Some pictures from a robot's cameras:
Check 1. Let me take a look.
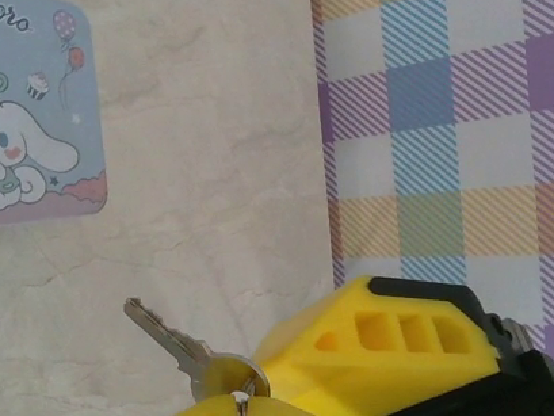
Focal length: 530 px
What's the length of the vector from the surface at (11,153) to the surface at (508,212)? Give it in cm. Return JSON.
{"answer_cm": 59.9}
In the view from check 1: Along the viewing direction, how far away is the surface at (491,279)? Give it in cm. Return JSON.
{"answer_cm": 70.5}
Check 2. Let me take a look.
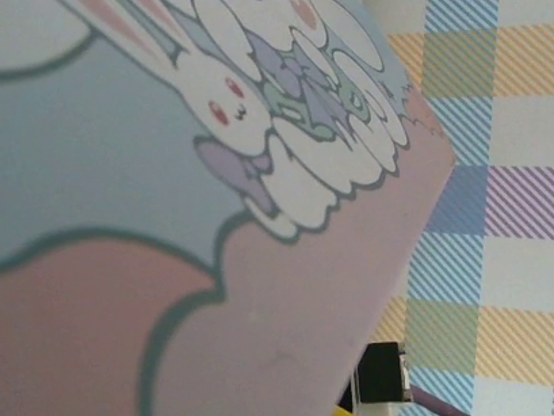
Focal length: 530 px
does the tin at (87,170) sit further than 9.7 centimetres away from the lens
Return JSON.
{"answer": false}
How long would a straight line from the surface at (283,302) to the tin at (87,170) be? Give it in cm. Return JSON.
{"answer_cm": 2.7}
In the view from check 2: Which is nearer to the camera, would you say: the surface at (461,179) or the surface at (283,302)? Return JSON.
{"answer": "surface at (283,302)"}
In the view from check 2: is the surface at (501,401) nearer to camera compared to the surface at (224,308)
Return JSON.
{"answer": false}
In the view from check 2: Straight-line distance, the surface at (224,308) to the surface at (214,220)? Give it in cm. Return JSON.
{"answer_cm": 1.1}
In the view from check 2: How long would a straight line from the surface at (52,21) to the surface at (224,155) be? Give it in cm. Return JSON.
{"answer_cm": 2.5}
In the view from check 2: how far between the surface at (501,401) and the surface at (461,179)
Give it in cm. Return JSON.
{"answer_cm": 28.0}
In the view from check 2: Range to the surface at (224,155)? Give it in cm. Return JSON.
{"answer_cm": 6.7}
